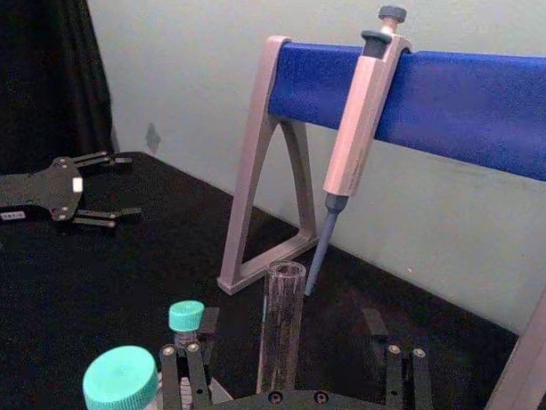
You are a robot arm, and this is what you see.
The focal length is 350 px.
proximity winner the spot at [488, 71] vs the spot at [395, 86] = spot at [488, 71]
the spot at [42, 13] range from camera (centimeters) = 79.5
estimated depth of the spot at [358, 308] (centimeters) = 39.2
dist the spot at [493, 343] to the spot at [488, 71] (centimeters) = 27.3
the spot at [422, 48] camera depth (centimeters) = 34.5
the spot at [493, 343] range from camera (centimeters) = 34.9
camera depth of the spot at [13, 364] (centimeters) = 32.0
